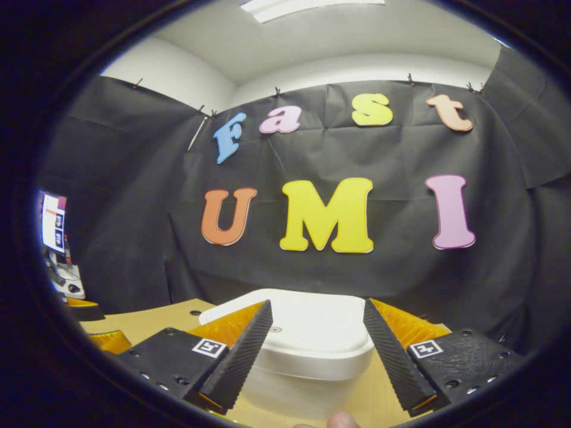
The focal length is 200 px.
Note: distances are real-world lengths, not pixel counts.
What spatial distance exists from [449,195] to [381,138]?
370 mm

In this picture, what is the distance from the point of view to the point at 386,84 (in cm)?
65.5

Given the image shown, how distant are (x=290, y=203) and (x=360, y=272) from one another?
0.393 meters

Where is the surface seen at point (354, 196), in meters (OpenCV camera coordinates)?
(0.242, -0.073, 0.642)

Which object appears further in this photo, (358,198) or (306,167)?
(306,167)

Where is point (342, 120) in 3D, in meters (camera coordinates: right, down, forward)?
(0.232, -0.473, 0.720)

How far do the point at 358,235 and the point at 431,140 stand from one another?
0.533m

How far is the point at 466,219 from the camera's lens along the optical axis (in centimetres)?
41.9

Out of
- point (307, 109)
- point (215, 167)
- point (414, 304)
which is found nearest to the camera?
point (414, 304)

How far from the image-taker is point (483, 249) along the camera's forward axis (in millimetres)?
366

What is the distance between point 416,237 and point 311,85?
3.543 ft

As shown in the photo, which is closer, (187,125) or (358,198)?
(358,198)

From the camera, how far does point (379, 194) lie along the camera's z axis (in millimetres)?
605

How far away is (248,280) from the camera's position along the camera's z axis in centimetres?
74.4

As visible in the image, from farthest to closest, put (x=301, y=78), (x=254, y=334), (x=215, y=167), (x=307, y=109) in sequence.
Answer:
(x=301, y=78)
(x=215, y=167)
(x=307, y=109)
(x=254, y=334)

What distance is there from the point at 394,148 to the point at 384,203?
26.6cm

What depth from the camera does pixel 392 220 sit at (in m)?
0.568

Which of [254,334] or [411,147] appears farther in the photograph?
[411,147]

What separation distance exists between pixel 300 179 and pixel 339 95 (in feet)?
1.838

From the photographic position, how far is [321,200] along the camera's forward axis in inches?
27.18

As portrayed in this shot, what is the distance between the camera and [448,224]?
0.454 meters

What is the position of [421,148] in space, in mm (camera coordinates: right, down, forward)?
(508, -300, 555)

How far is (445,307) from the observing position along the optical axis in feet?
1.336
